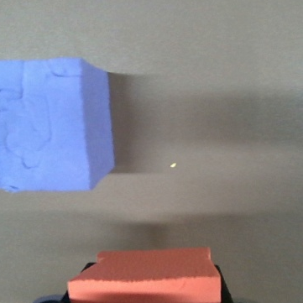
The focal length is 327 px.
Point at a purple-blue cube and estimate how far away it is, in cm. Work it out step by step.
Pixel: (27, 125)
Edge pixels: (25, 61), (30, 191)
Apparent span = √((30 − 25)² + (191 − 61)²) = 130 px
Real span ≈ 5.8 cm
Distance from the camera = focal length × real span / apparent span = 327 × 5.8 / 130 = 14.6 cm
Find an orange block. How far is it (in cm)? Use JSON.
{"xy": [145, 301], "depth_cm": 12.0}
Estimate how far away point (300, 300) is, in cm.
22.4
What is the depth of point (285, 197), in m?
0.209
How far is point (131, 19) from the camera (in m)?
0.188
